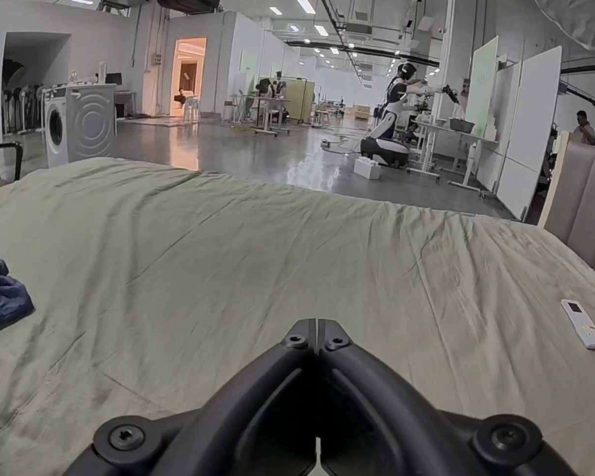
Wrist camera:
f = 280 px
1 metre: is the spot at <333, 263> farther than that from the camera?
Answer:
no
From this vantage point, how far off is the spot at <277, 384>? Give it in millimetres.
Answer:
77 millimetres
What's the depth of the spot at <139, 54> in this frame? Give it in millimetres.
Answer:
5320 millimetres
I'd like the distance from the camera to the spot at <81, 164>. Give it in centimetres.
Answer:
88.5 centimetres
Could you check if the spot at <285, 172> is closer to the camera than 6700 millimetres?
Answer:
yes
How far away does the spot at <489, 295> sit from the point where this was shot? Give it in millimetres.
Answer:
441 millimetres
